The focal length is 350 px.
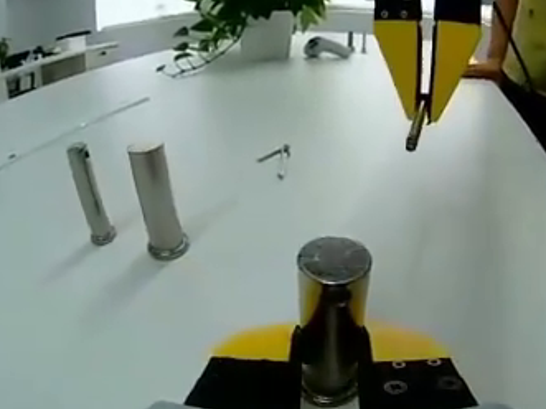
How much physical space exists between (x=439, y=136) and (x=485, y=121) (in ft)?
0.364

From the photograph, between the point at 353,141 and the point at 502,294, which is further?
the point at 353,141

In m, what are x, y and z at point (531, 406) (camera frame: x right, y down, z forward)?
(0.095, 0.083, 0.090)

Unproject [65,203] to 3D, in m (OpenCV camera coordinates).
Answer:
(-0.173, 0.003, 0.251)

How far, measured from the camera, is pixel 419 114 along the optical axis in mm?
142

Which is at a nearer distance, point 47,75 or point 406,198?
point 406,198

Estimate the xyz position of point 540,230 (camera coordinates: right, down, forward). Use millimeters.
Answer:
(177, 22, 183)

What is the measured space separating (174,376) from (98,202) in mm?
119

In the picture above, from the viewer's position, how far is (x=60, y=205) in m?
0.249

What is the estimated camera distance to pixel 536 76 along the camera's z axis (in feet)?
1.674

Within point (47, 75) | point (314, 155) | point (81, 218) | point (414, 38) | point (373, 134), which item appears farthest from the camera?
point (47, 75)

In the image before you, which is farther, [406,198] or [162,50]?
[162,50]

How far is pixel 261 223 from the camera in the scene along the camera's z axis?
21.9 cm

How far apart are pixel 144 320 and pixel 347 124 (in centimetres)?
30.4

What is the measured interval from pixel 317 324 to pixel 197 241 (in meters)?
0.125

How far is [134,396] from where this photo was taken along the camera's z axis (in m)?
0.117

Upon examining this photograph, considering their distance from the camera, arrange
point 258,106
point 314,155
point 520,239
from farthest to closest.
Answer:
point 258,106, point 314,155, point 520,239

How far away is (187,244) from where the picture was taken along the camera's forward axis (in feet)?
0.660

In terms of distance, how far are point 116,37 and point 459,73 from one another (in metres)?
4.023

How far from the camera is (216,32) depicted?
73.2cm

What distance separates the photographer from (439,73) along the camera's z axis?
131 mm

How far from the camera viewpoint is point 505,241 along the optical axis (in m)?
0.179

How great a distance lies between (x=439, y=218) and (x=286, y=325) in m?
0.147
